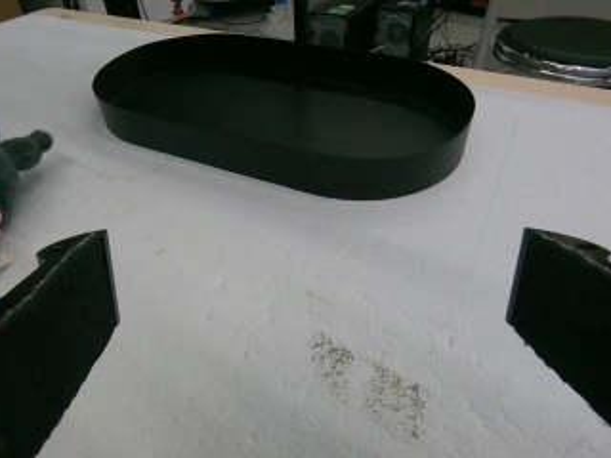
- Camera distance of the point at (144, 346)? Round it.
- The depth is 18 cm.
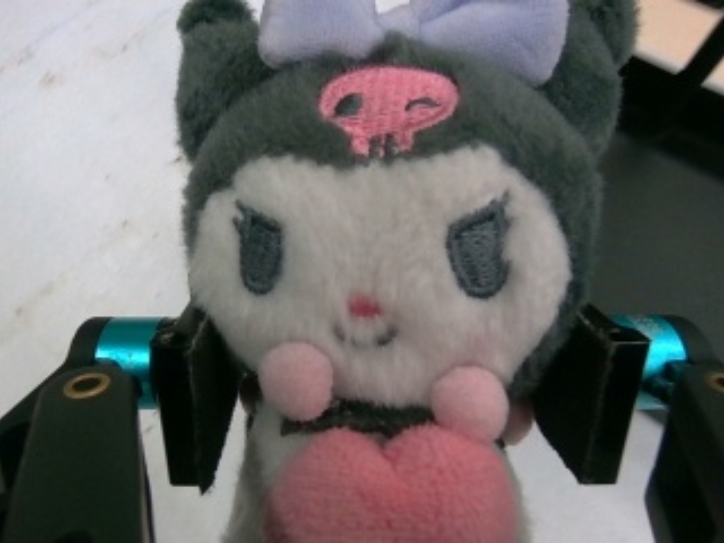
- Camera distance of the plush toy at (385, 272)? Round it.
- The depth is 5 cm.
